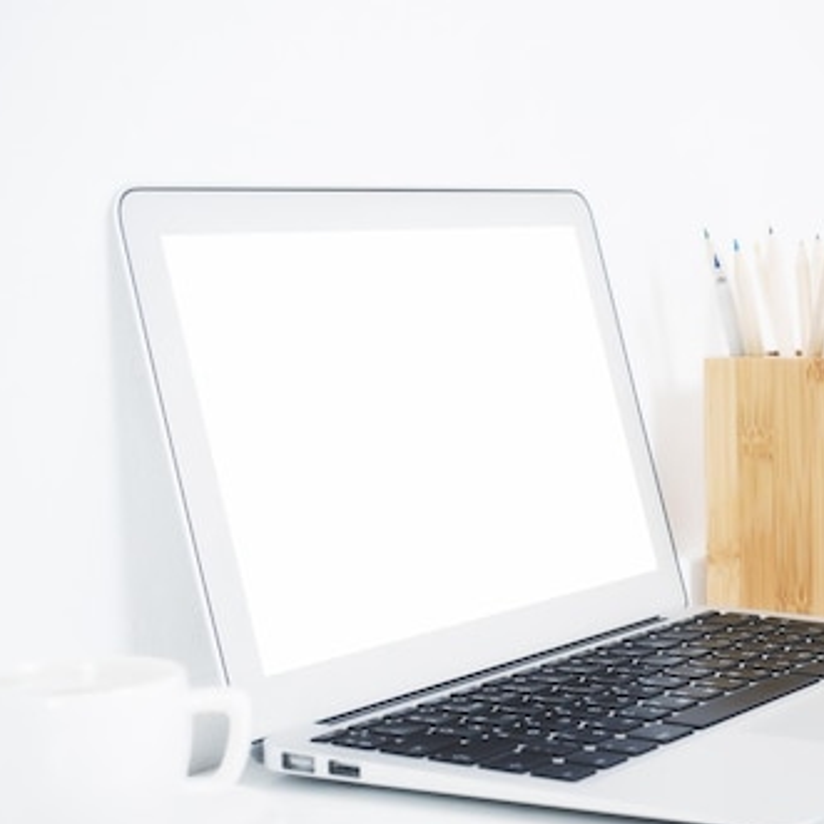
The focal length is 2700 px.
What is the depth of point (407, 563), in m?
1.031
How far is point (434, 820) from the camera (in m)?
0.908
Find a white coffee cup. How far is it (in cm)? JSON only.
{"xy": [90, 760], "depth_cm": 81.3}
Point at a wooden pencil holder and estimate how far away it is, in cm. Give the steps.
Position in the image: (810, 484)
Opposite edges: (807, 359), (812, 616)
Apparent size = sqrt((812 - 807)**2 + (616 - 359)**2) = 257 px
Actual size ~ 11.5 cm
Distance = focal length * actual size / apparent size = 2700 * 11.5 / 257 = 120.8 cm
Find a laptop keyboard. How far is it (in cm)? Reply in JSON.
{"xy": [623, 693], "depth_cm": 101.5}
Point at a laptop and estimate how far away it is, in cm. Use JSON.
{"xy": [491, 531], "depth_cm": 107.9}
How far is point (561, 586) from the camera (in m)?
1.110
